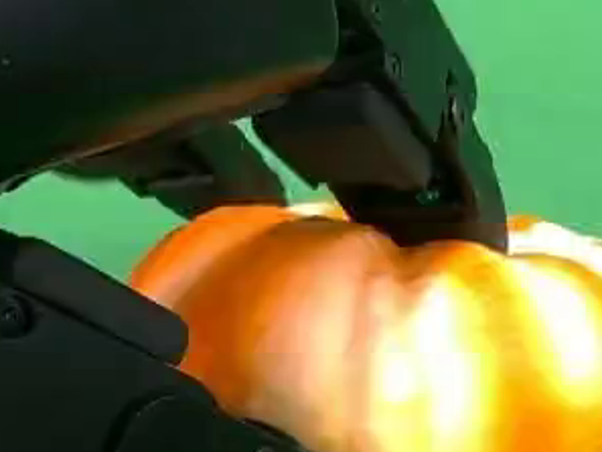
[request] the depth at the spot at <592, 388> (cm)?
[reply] approx. 13.4 cm
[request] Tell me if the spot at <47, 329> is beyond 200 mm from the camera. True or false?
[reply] false
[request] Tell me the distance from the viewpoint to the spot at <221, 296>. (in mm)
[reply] approx. 134 mm
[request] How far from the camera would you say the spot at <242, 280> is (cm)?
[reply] approx. 13.5 cm
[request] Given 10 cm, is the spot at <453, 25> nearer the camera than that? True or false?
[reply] false
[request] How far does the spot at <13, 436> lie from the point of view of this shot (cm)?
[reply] approx. 8.3 cm
